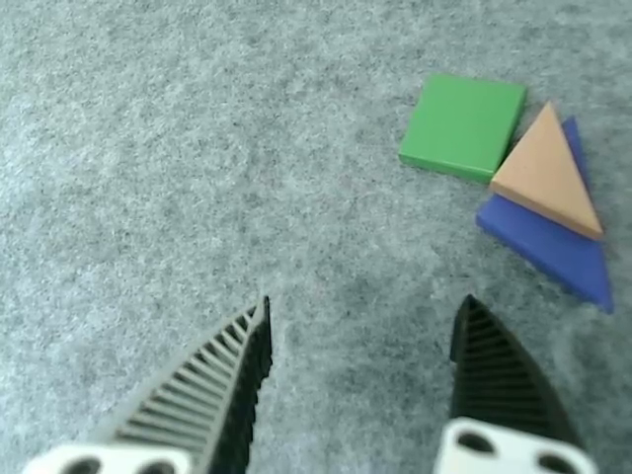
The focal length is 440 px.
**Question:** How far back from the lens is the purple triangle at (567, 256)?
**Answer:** 13.9cm.

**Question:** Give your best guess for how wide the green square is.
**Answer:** 3.6cm.

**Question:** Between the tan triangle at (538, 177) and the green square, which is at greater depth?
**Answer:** The green square.

